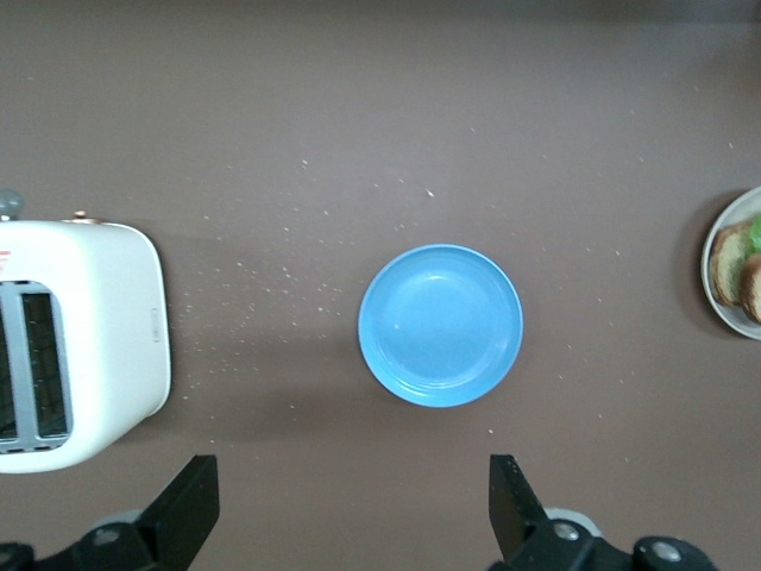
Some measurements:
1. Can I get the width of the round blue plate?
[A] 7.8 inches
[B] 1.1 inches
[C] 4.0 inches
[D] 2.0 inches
[A]
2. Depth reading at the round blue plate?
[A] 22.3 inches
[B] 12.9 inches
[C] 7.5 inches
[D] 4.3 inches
[A]
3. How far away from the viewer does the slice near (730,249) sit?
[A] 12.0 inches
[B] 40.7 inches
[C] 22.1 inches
[C]
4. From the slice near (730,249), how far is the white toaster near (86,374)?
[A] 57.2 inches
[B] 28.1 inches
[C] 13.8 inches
[B]
